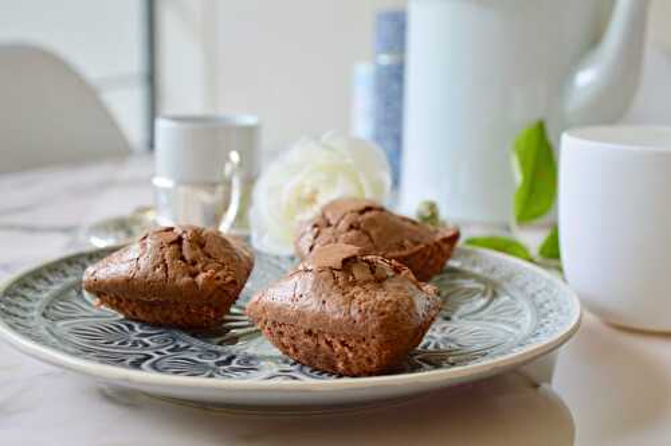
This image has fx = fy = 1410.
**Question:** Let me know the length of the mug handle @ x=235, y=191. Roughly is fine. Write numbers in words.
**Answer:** forty-six millimetres

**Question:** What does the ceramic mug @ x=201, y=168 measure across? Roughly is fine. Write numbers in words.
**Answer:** sixty-six millimetres

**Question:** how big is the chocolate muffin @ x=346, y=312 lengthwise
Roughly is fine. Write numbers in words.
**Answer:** seventy-five millimetres

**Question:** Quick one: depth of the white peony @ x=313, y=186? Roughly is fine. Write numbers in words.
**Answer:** seven hundred thirty-eight millimetres

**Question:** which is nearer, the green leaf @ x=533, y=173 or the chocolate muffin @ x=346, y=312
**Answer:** the chocolate muffin

